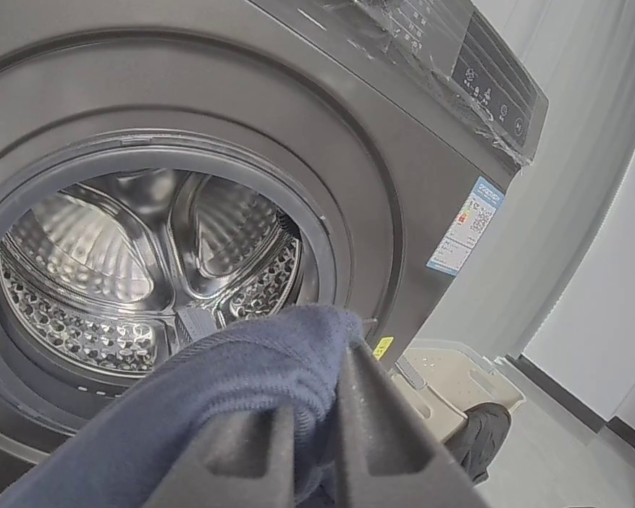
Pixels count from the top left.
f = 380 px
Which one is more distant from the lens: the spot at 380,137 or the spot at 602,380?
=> the spot at 602,380
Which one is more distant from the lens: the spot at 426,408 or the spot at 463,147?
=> the spot at 426,408
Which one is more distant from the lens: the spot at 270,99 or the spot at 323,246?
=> the spot at 323,246
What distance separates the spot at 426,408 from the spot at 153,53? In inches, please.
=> 30.6 inches
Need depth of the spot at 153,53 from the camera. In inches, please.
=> 7.7 inches
